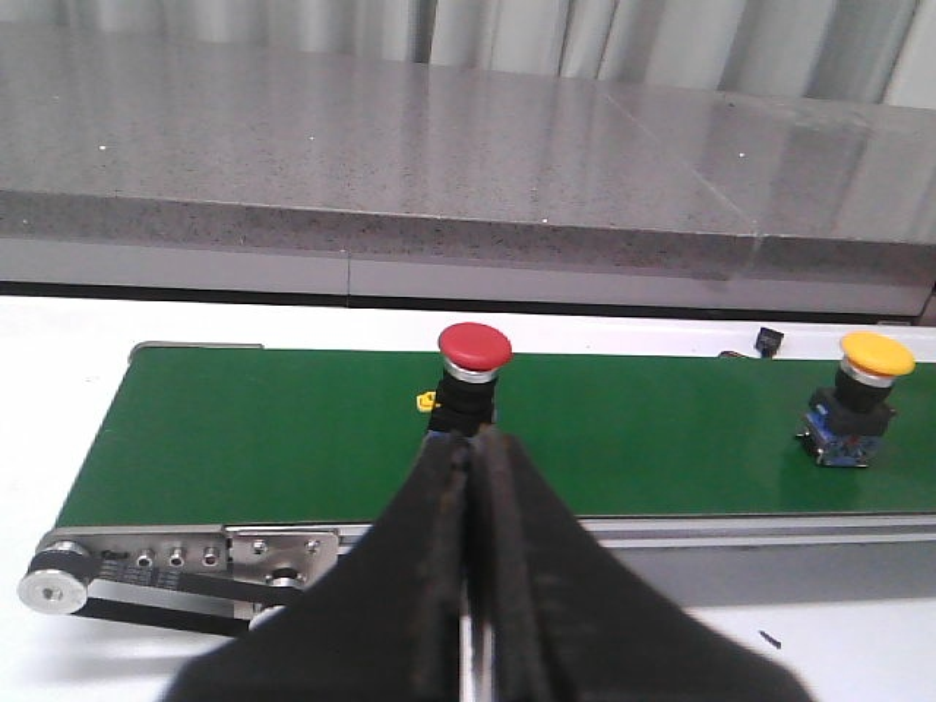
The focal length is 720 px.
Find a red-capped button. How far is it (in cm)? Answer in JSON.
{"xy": [476, 347], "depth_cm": 36.1}
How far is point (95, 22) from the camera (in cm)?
109.6
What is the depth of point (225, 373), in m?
0.436
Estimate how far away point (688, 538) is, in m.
0.381
